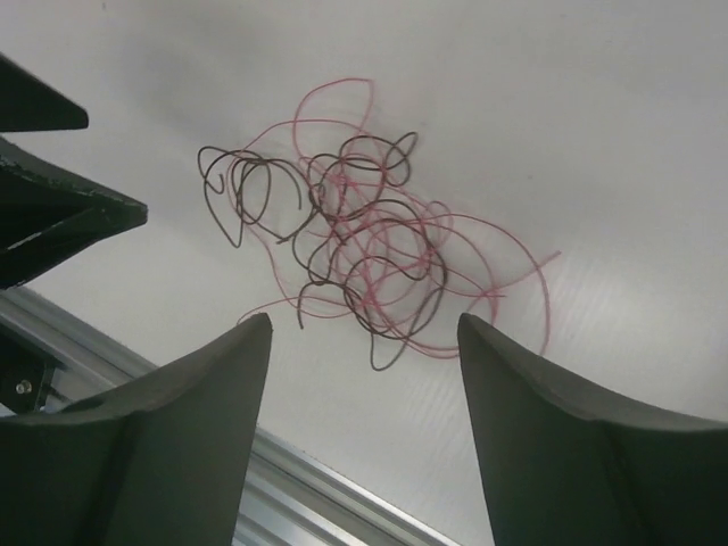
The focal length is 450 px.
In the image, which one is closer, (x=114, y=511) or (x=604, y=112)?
(x=114, y=511)

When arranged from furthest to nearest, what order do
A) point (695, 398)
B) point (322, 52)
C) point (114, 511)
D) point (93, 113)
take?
point (93, 113) > point (322, 52) > point (695, 398) > point (114, 511)

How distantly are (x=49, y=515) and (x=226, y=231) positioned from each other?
330mm

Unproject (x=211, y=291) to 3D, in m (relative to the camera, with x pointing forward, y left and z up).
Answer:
(0.373, 0.133, -0.014)

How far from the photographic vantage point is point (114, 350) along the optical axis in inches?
15.98

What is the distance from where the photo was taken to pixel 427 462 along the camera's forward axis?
336 millimetres

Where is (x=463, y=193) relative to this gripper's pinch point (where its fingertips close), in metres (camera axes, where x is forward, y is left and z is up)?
(0.166, -0.068, 0.075)

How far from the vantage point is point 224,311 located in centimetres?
37.1

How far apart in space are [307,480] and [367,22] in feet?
1.18

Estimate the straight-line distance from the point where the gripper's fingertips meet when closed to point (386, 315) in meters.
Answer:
0.19

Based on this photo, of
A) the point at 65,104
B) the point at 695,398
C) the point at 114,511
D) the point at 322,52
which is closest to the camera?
the point at 114,511

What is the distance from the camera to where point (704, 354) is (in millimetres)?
284

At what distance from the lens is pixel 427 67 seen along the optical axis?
0.32 m

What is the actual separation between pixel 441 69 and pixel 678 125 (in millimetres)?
156

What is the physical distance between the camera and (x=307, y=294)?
1.152ft

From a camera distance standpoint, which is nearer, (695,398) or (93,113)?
(695,398)

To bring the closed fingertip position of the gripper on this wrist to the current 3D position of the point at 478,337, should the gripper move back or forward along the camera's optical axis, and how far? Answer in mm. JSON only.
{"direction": "back", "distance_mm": 24}

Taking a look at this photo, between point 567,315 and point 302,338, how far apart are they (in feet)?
0.65

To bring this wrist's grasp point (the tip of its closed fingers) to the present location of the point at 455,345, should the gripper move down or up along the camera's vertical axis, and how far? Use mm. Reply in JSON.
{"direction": "down", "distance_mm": 33}

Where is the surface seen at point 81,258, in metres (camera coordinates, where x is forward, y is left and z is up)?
(0.406, 0.266, 0.015)

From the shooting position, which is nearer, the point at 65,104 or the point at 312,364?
the point at 65,104

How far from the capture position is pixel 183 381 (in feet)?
0.29

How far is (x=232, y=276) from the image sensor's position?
367 mm

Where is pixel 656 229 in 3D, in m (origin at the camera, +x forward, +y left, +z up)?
(0.286, -0.186, 0.030)

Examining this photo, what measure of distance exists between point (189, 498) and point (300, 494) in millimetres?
317

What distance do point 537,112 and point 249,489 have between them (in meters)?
0.37

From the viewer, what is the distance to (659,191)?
11.18 inches
